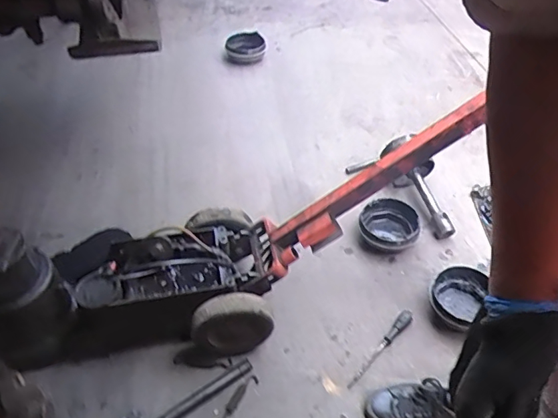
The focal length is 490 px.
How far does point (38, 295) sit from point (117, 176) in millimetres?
599

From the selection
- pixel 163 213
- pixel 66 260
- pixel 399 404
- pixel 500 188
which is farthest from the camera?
pixel 163 213

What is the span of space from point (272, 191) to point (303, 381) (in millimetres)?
631

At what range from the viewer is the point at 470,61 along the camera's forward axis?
195.5cm

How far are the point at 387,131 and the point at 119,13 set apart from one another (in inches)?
35.91

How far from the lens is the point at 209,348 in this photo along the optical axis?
41.19 inches

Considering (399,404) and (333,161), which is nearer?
(399,404)

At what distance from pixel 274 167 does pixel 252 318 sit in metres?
0.66

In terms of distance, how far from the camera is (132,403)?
1.01 meters

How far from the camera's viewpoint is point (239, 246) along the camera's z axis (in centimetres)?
114.3

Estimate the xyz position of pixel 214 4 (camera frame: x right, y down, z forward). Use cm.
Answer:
(-29.6, -95.1, 227.5)

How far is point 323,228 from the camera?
1.01 metres

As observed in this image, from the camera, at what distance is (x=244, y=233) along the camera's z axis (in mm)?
1135

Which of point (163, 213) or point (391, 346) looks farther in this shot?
point (163, 213)

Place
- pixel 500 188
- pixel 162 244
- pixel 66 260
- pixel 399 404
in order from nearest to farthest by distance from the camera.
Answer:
pixel 500 188, pixel 399 404, pixel 162 244, pixel 66 260

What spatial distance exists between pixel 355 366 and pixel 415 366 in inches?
5.29

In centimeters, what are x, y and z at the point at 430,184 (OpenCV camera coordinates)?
(44.8, -7.2, 141.4)

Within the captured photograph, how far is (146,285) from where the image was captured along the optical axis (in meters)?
1.04

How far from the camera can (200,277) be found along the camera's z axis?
41.94 inches

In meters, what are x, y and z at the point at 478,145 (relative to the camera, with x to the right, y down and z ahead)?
(0.636, -0.203, 1.516)

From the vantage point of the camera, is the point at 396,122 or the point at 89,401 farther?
the point at 396,122

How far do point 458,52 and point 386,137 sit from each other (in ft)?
2.19

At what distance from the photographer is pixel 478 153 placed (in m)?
1.50
